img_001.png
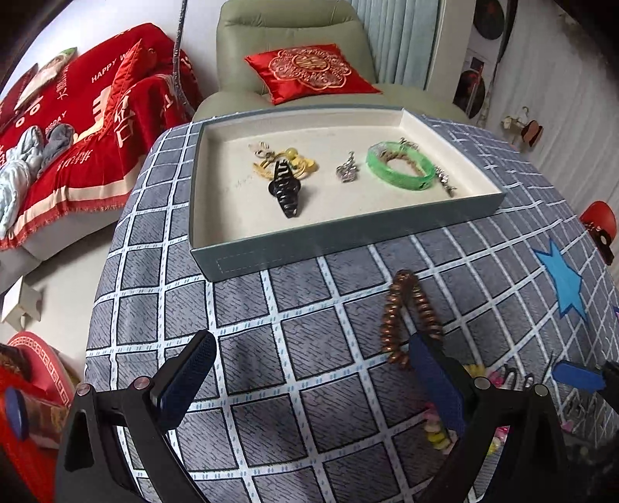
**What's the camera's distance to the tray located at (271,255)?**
146 millimetres

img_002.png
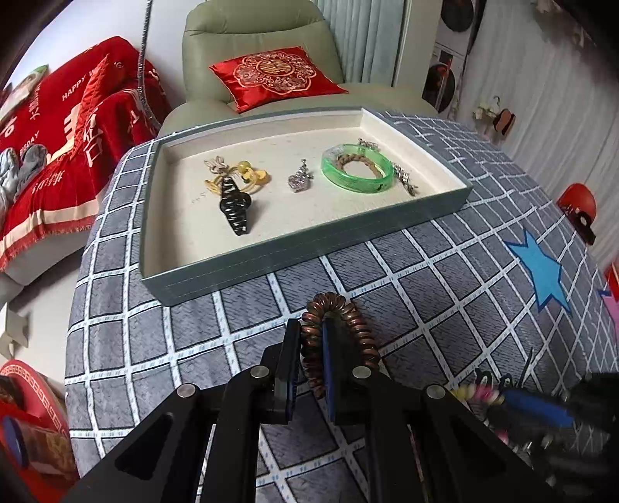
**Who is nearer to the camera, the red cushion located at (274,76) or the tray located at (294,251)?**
the tray

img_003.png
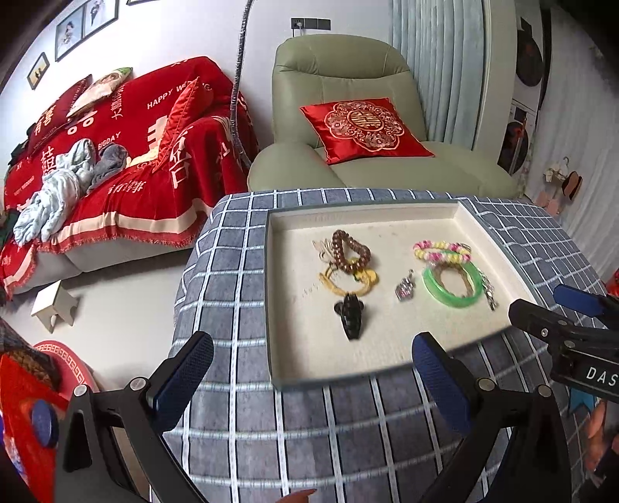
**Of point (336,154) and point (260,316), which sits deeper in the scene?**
point (336,154)

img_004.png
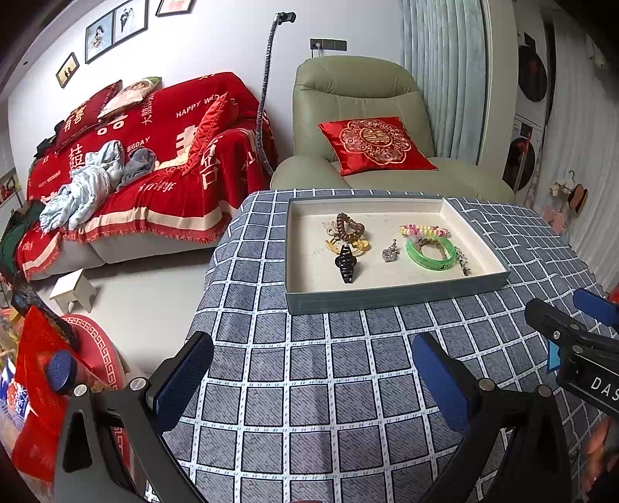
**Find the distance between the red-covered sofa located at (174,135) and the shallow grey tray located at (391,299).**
1520 millimetres

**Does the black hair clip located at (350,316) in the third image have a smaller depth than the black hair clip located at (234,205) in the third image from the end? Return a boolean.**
false

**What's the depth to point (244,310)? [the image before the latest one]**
228 millimetres

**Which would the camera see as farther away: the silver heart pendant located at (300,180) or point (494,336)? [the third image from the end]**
the silver heart pendant located at (300,180)

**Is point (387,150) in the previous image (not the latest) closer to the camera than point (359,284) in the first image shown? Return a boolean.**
false

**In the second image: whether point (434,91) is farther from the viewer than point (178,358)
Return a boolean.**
true

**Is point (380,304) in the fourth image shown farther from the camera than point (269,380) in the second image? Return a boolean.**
true

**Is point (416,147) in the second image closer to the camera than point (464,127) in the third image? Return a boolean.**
true

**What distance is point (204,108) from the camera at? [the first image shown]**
514 millimetres

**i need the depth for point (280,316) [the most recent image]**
250 millimetres

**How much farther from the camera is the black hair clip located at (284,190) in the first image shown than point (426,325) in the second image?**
31 millimetres

